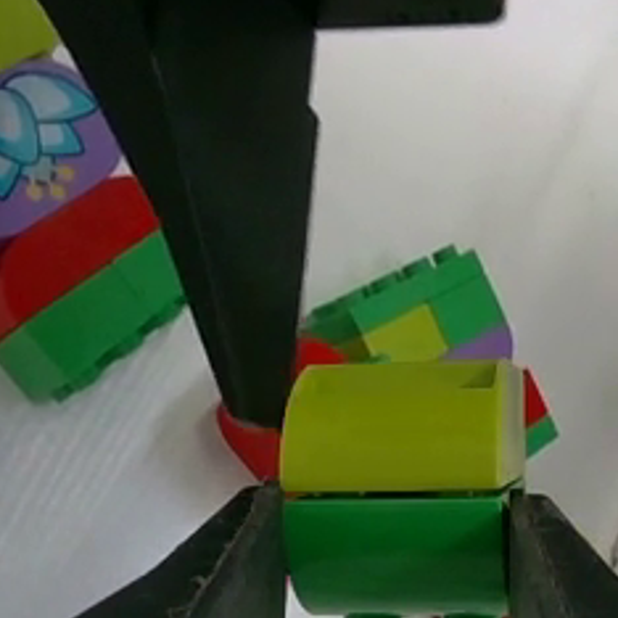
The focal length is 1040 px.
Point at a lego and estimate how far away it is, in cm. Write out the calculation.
Position in the image: (371, 426)
Edge pixels: (283, 427), (524, 427)
Apparent size = 524 - 283 = 241 px
True size: about 3.5 cm
Depth = focal length * true size / apparent size = 1040 * 3.5 / 241 = 15.1 cm
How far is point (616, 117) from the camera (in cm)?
49.3
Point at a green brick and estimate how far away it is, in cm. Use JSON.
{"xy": [371, 558], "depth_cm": 14.7}
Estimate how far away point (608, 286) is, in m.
0.47
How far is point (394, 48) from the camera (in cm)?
41.1
